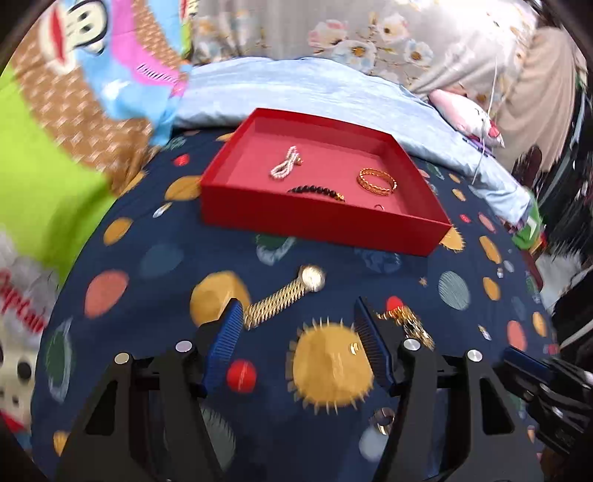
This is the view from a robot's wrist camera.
Between the pale blue quilt at pixel (315,89) and the red tray at pixel (319,223), which is nearer the lens? Reply in plain English.
Going with the red tray.
What is the depth value of the gold watch at pixel (285,295)? Reply in plain English.
17.4 centimeters, roughly.
Which sits in front relative to the camera, the spot at pixel (284,425) or the spot at pixel (163,294)? Reply in plain English.
Should be the spot at pixel (284,425).
Need the farther of the spot at pixel (191,69) and the spot at pixel (124,282) from the camera. Reply in plain English.
The spot at pixel (191,69) is more distant.
depth of the spot at pixel (146,98)
Reply in plain English.
27.2 centimeters.
What is the direct line distance between the spot at pixel (380,206) and the red tray at pixel (319,223)? Reply in plain English.
About 11.9 centimeters, straight-line.
What's the range from the camera to the spot at pixel (483,317)? Reply in plain English.
About 18.2 centimeters from the camera.
